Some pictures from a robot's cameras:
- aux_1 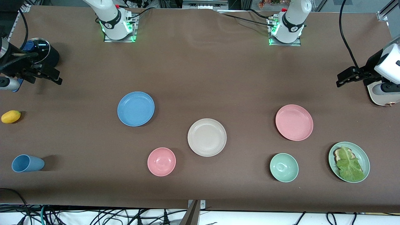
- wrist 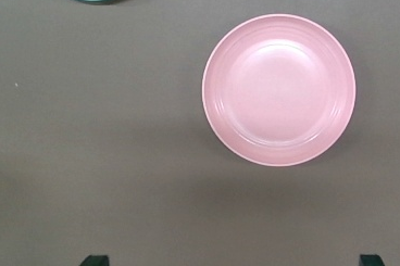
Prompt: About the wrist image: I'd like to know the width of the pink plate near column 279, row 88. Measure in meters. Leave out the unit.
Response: 0.199

